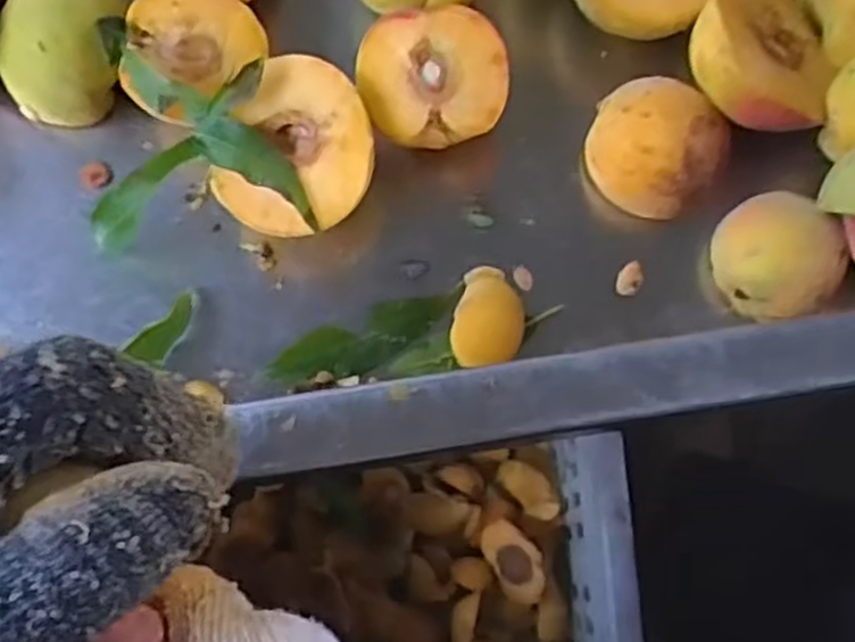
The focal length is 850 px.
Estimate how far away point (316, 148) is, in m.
0.326
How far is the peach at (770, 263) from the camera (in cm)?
33.5
